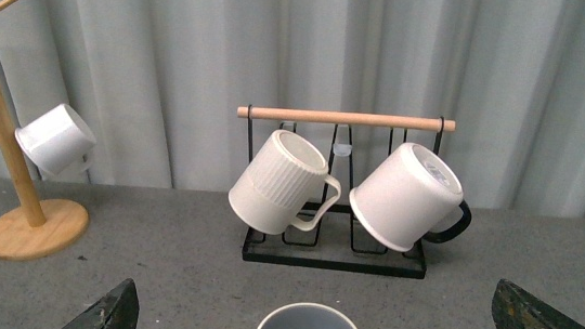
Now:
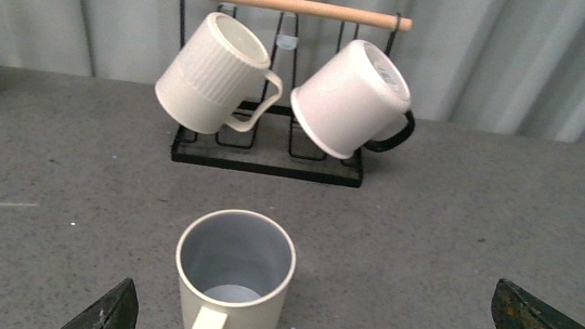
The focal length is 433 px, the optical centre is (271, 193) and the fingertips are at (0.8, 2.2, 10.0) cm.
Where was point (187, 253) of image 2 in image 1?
out of view
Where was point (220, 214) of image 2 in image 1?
[290, 308]
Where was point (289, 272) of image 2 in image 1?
out of view
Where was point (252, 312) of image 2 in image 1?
out of view
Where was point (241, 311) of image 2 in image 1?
out of view
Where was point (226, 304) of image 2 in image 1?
out of view
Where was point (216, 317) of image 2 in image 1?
out of view
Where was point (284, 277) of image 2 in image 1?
out of view
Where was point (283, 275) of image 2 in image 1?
out of view
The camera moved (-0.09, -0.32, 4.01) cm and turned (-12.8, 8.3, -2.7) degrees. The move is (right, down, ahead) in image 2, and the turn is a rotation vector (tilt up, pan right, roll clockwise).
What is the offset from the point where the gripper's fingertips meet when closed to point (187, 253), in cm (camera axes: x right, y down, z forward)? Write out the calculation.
In image 1: out of view, so can't triangulate
Depth ≈ 31.0 cm
Right of the camera = (x − centre x) × depth / focal length = (187 − 271) × 31.0 / 433 = -6.0 cm
Down from the camera = (y − centre y) × depth / focal length = (253 − 193) × 31.0 / 433 = 4.3 cm
Offset = (right, down, depth) − fingertips = (-6.0, 4.3, 31.0) − (0.8, 2.2, 10.0) = (-6.8, 2.1, 21.0) cm
Would the fingertips close on that exact spot? no
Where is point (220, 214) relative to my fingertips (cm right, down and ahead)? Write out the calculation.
In image 1: (290, 308)
Lens distortion: small
With the camera's turn undone = (290, 308) rotated by (12.8, -8.3, 2.7) degrees = (224, 208)
Disparity in y = 208 − 214 = -6 px, too small to triangulate
Depth ≈ 32.0 cm
Right of the camera = (x − centre x) × depth / focal length = (220 − 271) × 32.0 / 433 = -3.8 cm
Down from the camera = (y − centre y) × depth / focal length = (214 − 193) × 32.0 / 433 = 1.6 cm
Offset = (right, down, depth) − fingertips = (-3.8, 1.6, 32.0) − (0.8, 2.2, 10.0) = (-4.6, -0.6, 22.0) cm
Would the fingertips close on that exact spot? no
